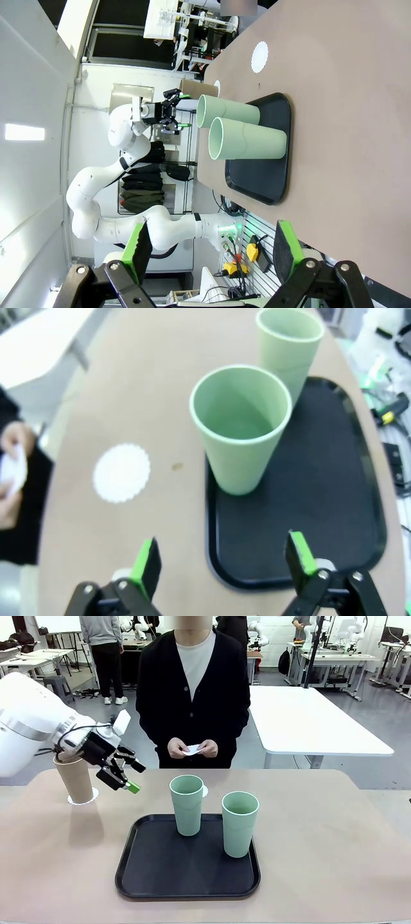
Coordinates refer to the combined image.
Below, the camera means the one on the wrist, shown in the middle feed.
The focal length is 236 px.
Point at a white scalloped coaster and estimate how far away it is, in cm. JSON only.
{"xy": [123, 472], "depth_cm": 35.6}
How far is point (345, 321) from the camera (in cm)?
157.5
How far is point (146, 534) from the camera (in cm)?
31.2
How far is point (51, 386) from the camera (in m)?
1.794
